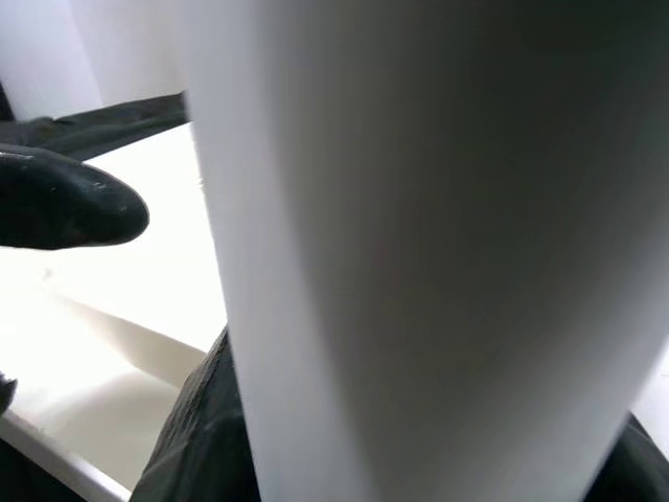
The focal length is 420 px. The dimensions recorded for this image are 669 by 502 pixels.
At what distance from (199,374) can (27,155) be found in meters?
0.093

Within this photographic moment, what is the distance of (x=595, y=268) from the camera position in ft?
0.134

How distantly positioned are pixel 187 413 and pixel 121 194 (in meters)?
0.080

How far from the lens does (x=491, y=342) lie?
45mm

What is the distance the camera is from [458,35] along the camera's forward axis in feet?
0.107

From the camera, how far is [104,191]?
11.3 centimetres

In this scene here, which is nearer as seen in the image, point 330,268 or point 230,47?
point 330,268

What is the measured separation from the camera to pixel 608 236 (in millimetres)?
40

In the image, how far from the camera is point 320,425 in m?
0.050

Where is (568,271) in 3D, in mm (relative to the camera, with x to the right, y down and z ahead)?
(22, 2, 41)

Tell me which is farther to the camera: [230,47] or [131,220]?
[131,220]

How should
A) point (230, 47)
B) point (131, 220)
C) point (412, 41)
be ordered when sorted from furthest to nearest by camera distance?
1. point (131, 220)
2. point (230, 47)
3. point (412, 41)

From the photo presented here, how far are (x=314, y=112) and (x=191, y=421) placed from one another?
0.141 ft

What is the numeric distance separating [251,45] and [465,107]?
0.087ft

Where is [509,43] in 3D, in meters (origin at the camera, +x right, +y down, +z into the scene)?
(0.013, -0.015, 0.032)

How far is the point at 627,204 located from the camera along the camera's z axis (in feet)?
0.128

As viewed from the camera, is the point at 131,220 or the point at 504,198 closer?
the point at 504,198

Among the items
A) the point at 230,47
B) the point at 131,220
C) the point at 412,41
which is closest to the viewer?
the point at 412,41

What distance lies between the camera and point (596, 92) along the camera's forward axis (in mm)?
34

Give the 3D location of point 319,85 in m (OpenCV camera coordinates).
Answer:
(-0.002, -0.015, 0.039)

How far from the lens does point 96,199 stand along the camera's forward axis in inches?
4.40
